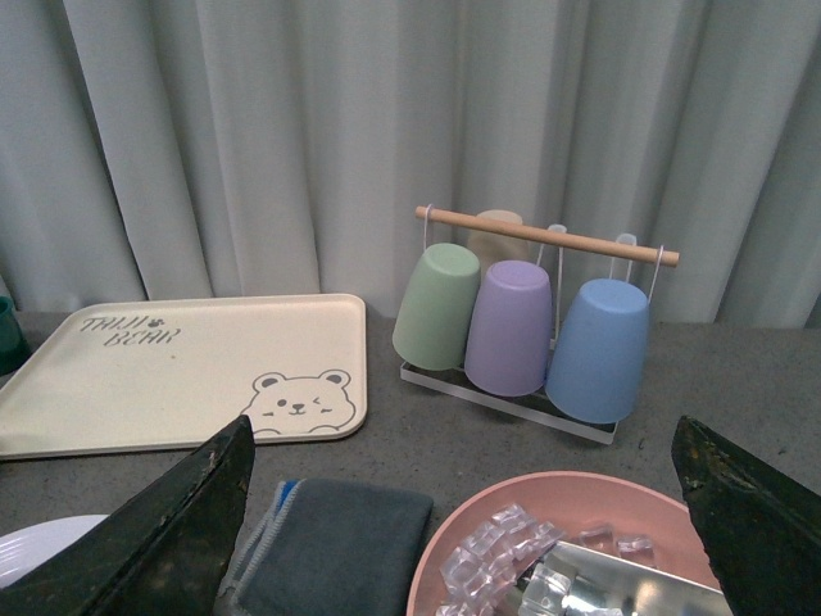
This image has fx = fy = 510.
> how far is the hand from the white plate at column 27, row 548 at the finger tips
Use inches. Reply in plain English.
Measured from the fingertips, the white plate at column 27, row 548 is 16.1 in away.
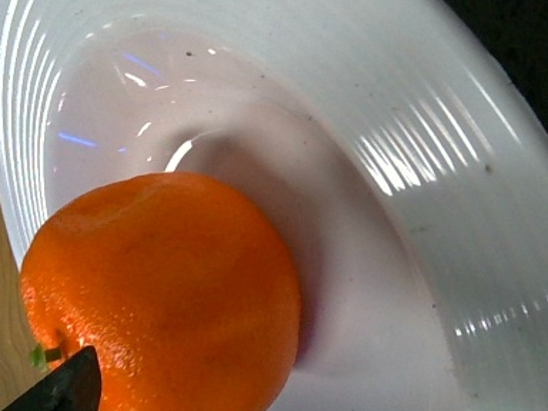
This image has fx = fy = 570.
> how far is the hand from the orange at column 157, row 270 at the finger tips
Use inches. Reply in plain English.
Measured from the fingertips, the orange at column 157, row 270 is 1.7 in away.
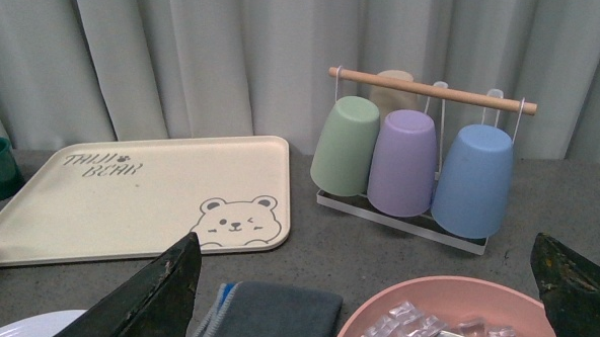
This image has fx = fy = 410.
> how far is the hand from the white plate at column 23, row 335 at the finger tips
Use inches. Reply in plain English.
Measured from the fingertips, the white plate at column 23, row 335 is 16.0 in away.
